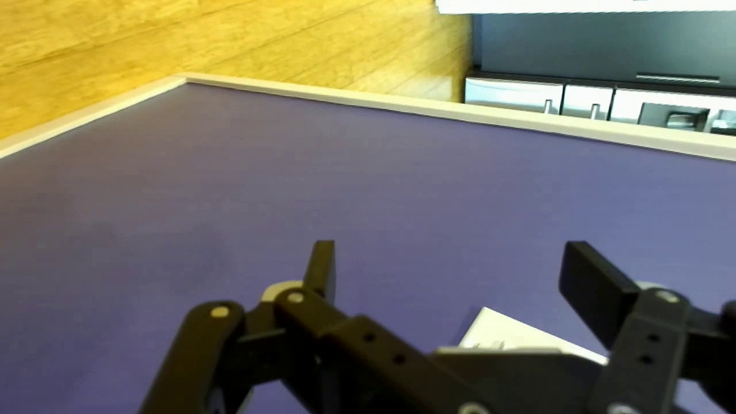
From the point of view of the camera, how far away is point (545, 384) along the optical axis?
0.284 ft

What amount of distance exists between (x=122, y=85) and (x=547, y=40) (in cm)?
207.3

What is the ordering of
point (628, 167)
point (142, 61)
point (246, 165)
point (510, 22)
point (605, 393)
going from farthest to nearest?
point (510, 22)
point (142, 61)
point (246, 165)
point (628, 167)
point (605, 393)

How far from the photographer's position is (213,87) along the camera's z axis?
3.560 feet

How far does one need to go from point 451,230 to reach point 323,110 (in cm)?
46.5

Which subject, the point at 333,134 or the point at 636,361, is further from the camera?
the point at 333,134

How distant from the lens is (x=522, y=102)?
8.430 feet

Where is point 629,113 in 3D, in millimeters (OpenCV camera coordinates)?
(1347, -497, 2202)

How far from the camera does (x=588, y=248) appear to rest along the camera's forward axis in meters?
0.147

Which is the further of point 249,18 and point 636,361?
point 249,18

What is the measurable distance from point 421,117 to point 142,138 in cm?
53.9

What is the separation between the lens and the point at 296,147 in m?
0.702

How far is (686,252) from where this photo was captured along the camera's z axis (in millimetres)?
393

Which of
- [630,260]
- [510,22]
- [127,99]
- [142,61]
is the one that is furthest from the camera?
[510,22]

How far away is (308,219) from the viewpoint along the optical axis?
519 millimetres

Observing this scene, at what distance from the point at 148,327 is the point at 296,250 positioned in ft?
0.528

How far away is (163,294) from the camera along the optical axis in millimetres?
438

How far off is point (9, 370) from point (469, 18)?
8.674 ft

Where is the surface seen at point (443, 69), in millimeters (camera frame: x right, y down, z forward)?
(413, -801, 2420)

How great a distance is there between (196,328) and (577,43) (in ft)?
8.289

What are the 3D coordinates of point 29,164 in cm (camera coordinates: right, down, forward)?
(-63.2, -8.2, 78.2)

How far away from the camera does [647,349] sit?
88 millimetres

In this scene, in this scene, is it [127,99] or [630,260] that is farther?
[127,99]
